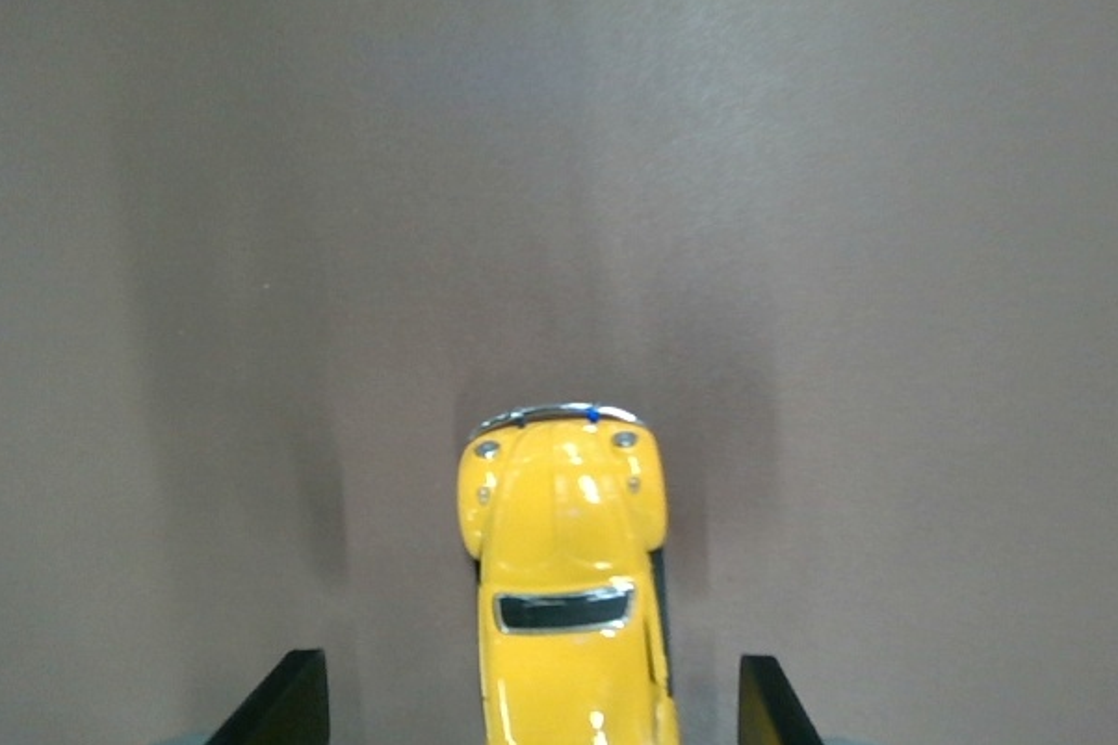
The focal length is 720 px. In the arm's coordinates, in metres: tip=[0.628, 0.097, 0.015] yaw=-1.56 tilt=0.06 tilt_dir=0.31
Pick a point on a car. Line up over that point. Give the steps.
Car: at (569, 640)
Where the gripper would land: (540, 671)
Offset right in the picture ≈ 0.007 m
Offset up in the picture ≈ 0.013 m
Picture right, in the arm's axes = (cos(yaw), sin(yaw)) = (cos(-1.56), sin(-1.56)) = (0.011, -1.000)
Picture up, in the arm's axes = (-sin(yaw), cos(yaw)) = (1.000, 0.011)
Move = offset right · picture right + offset up · picture up = 0.007 · (0.011, -1.000) + 0.013 · (1.000, 0.011) = (0.013, -0.007) m
New position = tip + move = (0.628, 0.097) + (0.013, -0.007) = (0.641, 0.090) m
Length of the move = √(0.013² + (-0.007)²) = 0.015 m
Lined up to begin with (within 0.02 m)? 0.015 < 0.02, so yes
